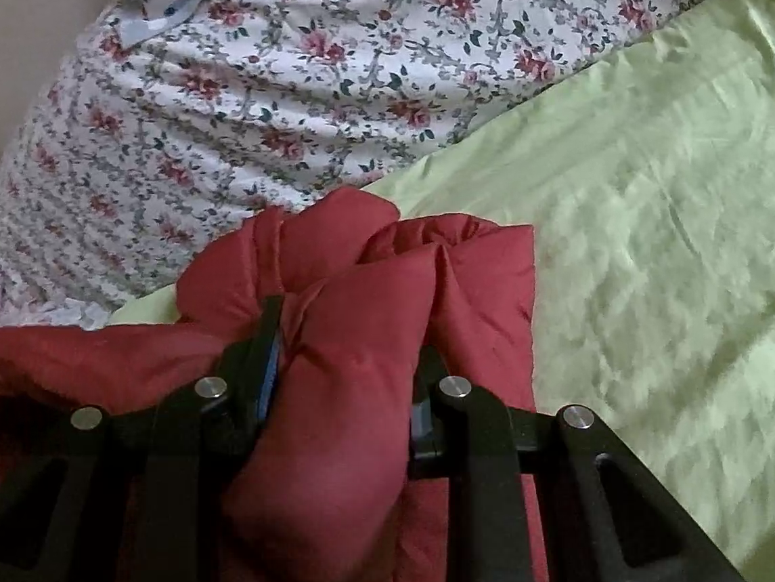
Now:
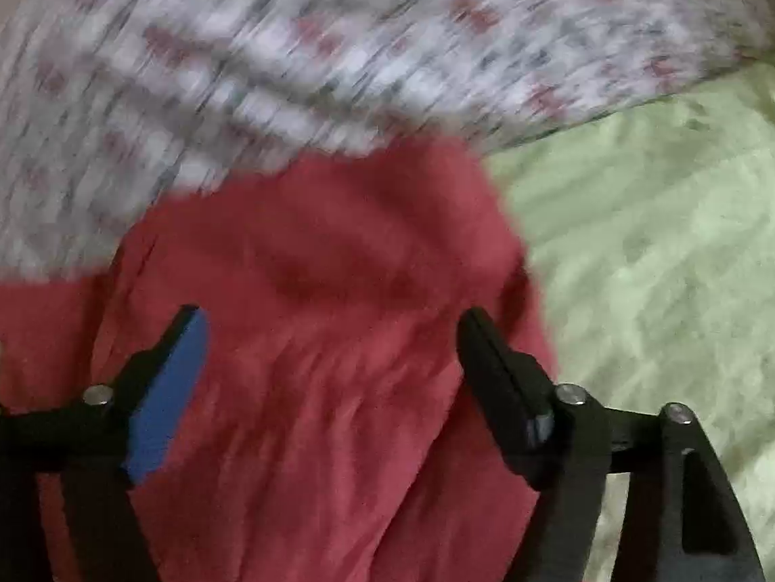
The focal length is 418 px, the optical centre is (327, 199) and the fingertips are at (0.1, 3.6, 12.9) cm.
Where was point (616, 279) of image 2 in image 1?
[609, 205]
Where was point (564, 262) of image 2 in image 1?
[562, 198]
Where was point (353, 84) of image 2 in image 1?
[366, 77]
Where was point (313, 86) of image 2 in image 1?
[332, 85]
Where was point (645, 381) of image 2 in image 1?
[639, 289]
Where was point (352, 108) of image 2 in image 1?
[369, 97]
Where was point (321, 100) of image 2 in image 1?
[341, 96]
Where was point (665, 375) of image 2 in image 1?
[656, 282]
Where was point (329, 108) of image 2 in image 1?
[348, 102]
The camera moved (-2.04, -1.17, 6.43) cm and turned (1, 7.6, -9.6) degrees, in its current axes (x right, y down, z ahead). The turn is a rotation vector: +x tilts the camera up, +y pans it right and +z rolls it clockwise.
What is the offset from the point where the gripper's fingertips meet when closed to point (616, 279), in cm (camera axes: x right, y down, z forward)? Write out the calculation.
Same point in image 1: (609, 205)
Lens distortion: too large to triangulate
Depth by eye ≈ 23.2 cm
Right of the camera ≈ 19.8 cm
Down from the camera ≈ 5.5 cm
Offset = (right, down, depth) - fingertips = (19.8, 5.5, 23.2) - (0.1, 3.6, 12.9) = (19.7, 1.9, 10.3) cm
Is that point where the fingertips would close? no
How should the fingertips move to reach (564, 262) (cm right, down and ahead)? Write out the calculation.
Same point in image 1: (562, 198)
Lens distortion: large, but it mostly cancels out here
With the camera's turn undone = (562, 198) rotated by (-1, -7.6, 9.6) degrees = (491, 237)
Disparity in x = 491 - 564 = -73 px
Pixels from centre = 491 - 327 = 164 px
Depth = (focal length × move right - pixels from centre × move ahead) / disparity = (418 × (-2.04) - 164 × 6.43) / (-73) = (-852.72 - 1054.52) / (-73) = -1907.24 / (-73) = 26.1 cm
Right of the camera ≈ 16.9 cm
Down from the camera ≈ 4.5 cm
Offset = (right, down, depth) - fingertips = (16.9, 4.5, 26.1) - (0.1, 3.6, 12.9) = (16.8, 0.9, 13.2) cm
Is that point where the fingertips would close? no
